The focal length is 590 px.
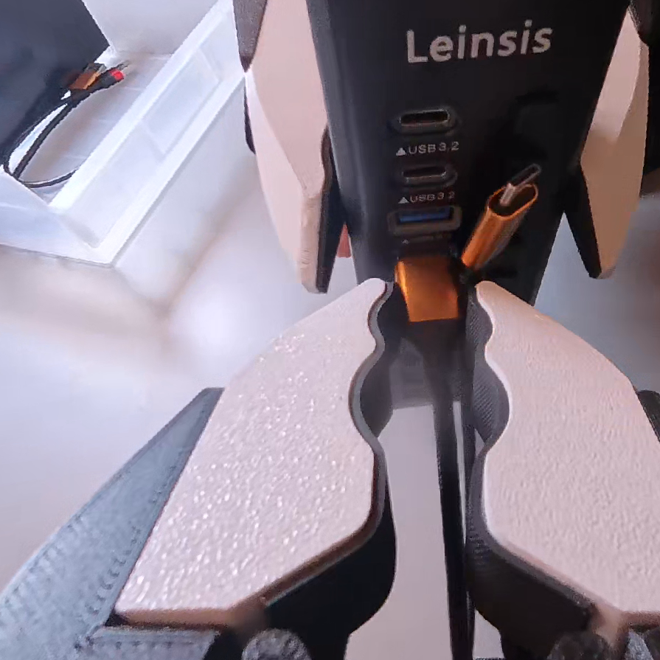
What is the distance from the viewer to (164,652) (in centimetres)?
6.3

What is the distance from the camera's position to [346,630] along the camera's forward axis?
76 mm

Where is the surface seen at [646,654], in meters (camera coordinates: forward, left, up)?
(0.055, -0.033, -0.033)

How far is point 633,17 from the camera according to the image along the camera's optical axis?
0.424 feet

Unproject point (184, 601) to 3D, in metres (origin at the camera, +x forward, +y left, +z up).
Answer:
(0.068, 0.014, -0.029)

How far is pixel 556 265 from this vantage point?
0.854 ft

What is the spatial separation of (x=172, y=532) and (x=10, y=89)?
17.44 inches

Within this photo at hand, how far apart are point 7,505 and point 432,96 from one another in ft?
0.90

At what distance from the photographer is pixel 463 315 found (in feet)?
0.42

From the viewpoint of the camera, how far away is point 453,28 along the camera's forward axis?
8.6cm

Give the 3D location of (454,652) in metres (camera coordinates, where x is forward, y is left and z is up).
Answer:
(0.186, -0.043, -0.104)

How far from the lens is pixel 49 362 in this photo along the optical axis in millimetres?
332

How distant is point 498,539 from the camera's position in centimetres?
6.8

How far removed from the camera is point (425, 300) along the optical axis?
12.8 centimetres
